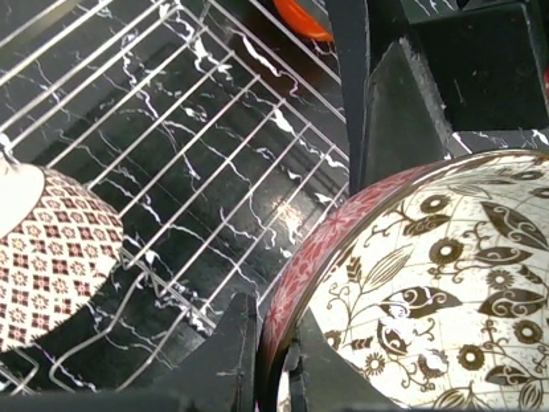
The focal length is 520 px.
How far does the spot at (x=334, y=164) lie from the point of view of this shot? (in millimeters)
The spot at (x=334, y=164) appears at a camera distance of 487 millimeters.
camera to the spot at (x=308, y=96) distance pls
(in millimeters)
From the lens, the spot at (x=308, y=96) is about 500 millimeters away.
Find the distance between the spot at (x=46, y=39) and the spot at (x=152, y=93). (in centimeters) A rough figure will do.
Measured point to point, the spot at (x=46, y=39) and the spot at (x=152, y=93) are 9 centimeters apart.
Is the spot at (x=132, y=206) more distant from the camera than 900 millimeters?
no
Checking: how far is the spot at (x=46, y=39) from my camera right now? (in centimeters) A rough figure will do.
The spot at (x=46, y=39) is at a depth of 43 centimeters.
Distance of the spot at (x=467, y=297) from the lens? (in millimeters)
Measured from the camera, the spot at (x=467, y=297) is 168 millimeters away.
